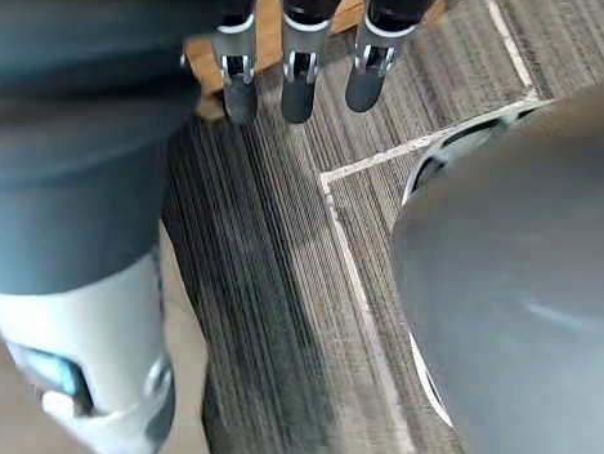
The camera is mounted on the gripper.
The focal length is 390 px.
Input: Order the surface at 532,448 and the surface at 90,216 by distance to the camera: which is closest?
Output: The surface at 90,216 is closer to the camera.
Input: how far away is the surface at 482,74 from the camera in this shot
No need to be exact.
Output: Around 61 cm.
Input: distance camera the surface at 102,292
No need to be exact.
Output: The camera is 7 cm from the surface at 102,292.
Input: What's the distance from my viewpoint to the surface at 433,445? No need to be exact.
Output: The camera is 56 cm from the surface at 433,445.
